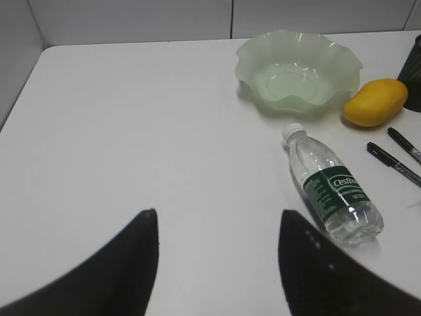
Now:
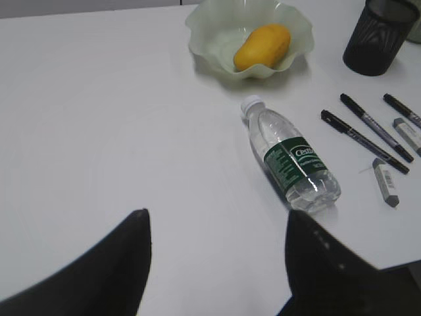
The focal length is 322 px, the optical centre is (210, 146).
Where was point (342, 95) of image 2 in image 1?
[390, 129]
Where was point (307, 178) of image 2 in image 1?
[349, 207]
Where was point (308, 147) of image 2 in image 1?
[348, 176]
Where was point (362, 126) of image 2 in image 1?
[411, 161]
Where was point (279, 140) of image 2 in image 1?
[320, 168]
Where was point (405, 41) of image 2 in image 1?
out of view
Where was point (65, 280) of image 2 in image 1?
on the gripper
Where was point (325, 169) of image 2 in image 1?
[367, 200]
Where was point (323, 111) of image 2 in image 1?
[369, 143]
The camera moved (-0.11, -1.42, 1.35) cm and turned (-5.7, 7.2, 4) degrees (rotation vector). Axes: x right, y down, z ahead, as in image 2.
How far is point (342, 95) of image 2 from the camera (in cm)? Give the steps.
Match in image 1: (390, 129)
Lens distortion: small
Without the rotation = (390, 129) rotated by (5.7, -7.2, -4) degrees = (339, 88)
Shift in y = 88 - 95 = -7 px, too small to triangulate
Estimated depth ≈ 50.6 cm
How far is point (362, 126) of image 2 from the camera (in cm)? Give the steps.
Match in image 1: (411, 161)
Lens distortion: small
Without the rotation = (411, 161) rotated by (5.7, -7.2, -4) degrees = (358, 117)
Shift in y = 117 - 126 = -9 px, too small to triangulate
Estimated depth ≈ 47.7 cm
